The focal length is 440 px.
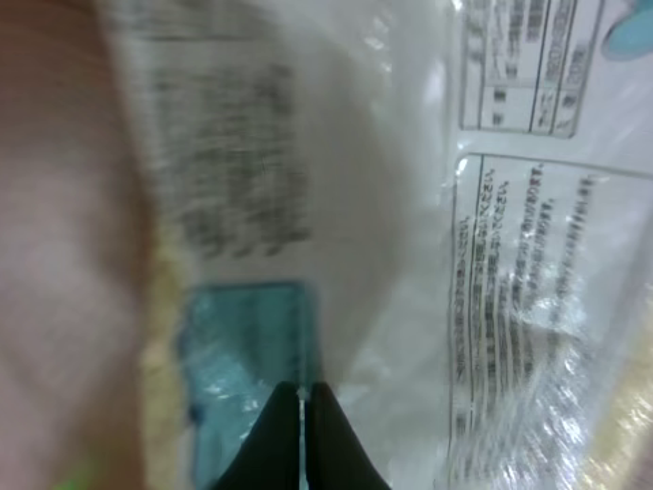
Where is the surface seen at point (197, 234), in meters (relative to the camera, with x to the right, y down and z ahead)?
(-0.039, -0.003, 0.131)

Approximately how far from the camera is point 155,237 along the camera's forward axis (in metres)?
0.14

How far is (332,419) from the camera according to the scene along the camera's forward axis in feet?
0.24

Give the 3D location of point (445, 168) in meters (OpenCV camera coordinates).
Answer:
(0.028, -0.018, 0.106)

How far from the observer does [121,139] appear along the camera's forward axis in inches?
5.09

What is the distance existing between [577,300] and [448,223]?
0.04 meters

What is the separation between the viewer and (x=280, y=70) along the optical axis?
110mm

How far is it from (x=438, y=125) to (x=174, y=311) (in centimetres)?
9.7

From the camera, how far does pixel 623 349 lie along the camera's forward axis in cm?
11.2

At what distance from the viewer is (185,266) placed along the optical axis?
0.13 m

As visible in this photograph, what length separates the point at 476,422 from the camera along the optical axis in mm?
127

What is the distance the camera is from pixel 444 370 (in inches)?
4.91

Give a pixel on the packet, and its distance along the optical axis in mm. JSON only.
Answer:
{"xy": [415, 245], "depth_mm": 115}

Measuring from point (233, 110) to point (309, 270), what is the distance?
4.8 cm

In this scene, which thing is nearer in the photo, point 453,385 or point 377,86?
point 377,86

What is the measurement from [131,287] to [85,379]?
5.6 centimetres

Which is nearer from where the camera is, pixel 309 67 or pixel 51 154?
pixel 309 67
